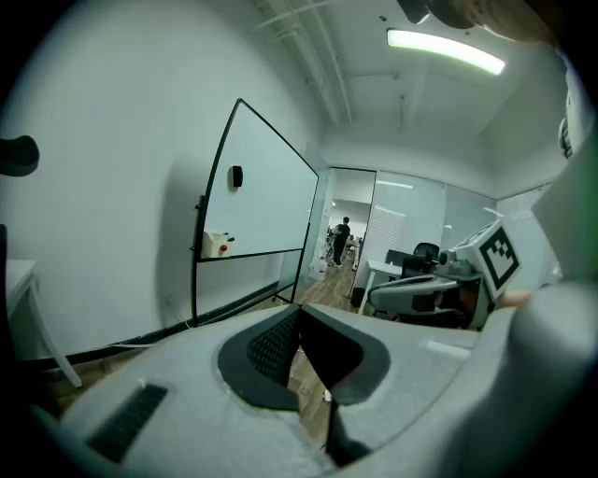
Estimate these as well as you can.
> The spot at pixel column 400, row 179 is how far from the camera (centimeters)?
209 cm
> Give me the depth of the spot at pixel column 303, row 160. In centimeters, please.
124 cm
> How far is the spot at pixel column 348, row 293 from me, looking through this camera (centimeters)?
248 cm
> Give the depth of the spot at pixel column 298, row 287 relative to the camera. In centimeters, please.
232 cm
